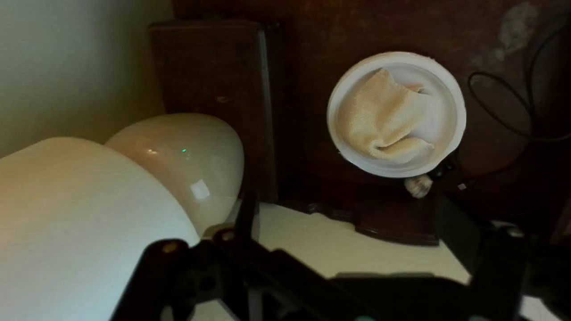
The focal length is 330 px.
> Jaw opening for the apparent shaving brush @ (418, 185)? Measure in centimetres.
5.3
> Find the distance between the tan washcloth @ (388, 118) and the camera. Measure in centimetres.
62.0
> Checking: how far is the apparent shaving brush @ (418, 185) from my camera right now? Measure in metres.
0.687
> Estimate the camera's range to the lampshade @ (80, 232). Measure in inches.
11.5
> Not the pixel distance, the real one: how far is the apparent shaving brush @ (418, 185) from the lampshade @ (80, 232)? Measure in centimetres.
60.5
